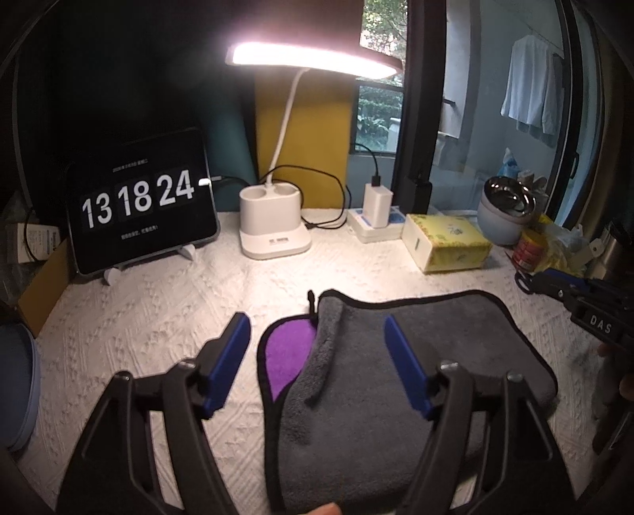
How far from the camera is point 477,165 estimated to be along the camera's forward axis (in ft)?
6.326

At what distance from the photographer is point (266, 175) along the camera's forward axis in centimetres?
34.6

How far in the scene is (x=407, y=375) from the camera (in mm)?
81

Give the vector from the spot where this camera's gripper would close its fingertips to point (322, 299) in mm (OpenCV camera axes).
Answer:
(7, 4, 85)

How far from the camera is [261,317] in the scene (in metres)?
0.253

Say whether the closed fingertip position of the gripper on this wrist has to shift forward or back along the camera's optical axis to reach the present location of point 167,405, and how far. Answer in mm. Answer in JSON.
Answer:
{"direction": "back", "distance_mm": 78}

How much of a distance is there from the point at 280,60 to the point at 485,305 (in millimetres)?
358

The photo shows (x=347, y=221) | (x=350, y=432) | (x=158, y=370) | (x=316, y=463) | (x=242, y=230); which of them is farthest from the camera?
(x=347, y=221)

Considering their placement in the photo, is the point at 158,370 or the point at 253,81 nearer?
the point at 158,370

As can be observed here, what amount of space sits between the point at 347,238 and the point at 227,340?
0.319 metres

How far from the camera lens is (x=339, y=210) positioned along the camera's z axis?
0.433 m

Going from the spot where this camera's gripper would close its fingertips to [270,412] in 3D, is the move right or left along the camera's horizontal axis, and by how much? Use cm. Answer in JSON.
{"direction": "left", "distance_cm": 3.5}

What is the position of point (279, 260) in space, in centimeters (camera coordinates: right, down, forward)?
(-5.0, 0.6, 33.3)

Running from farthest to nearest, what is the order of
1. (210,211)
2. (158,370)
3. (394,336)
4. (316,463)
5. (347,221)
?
1. (347,221)
2. (210,211)
3. (158,370)
4. (316,463)
5. (394,336)

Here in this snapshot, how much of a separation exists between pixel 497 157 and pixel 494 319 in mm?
2562

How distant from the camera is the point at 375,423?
15.5 cm

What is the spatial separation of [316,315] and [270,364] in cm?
7.2

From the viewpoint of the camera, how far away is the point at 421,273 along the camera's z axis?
1.064 feet

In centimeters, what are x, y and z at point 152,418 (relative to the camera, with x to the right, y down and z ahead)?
(-14.3, 14.3, 14.0)

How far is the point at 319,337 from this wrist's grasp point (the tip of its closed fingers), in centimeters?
6.7

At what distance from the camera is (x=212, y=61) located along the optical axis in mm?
232

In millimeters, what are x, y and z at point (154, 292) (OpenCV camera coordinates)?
(-208, 47, 262)

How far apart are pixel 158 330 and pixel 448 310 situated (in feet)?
1.103

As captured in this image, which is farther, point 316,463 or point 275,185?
point 275,185

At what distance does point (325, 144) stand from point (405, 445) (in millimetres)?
372

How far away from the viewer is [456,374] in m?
0.065

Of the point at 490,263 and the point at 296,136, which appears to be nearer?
the point at 296,136
